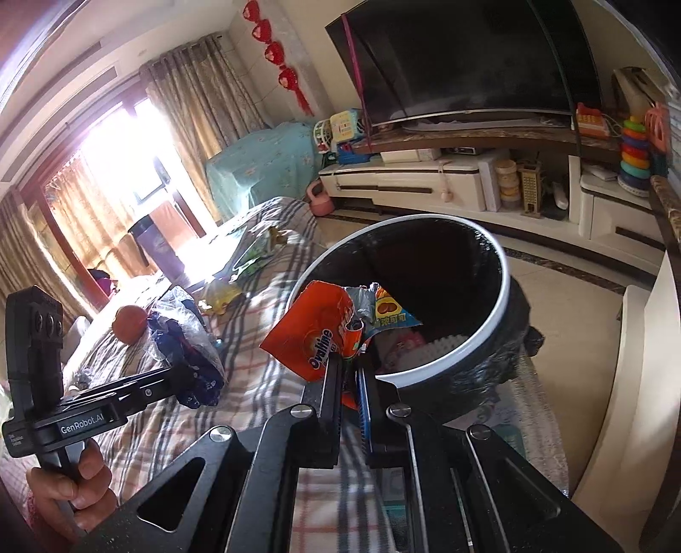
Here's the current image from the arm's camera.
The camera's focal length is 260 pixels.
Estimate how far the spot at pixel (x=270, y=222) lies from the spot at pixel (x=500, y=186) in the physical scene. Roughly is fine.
0.9 metres
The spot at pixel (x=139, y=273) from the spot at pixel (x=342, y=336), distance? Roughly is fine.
4.3 metres
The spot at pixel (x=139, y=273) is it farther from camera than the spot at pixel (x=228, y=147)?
yes
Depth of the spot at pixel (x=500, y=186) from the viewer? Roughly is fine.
0.8 metres
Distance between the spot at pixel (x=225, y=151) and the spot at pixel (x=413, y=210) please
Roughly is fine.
1.8 metres
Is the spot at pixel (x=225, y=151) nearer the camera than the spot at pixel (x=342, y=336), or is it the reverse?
the spot at pixel (x=342, y=336)
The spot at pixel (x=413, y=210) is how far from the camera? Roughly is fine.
1.3 metres
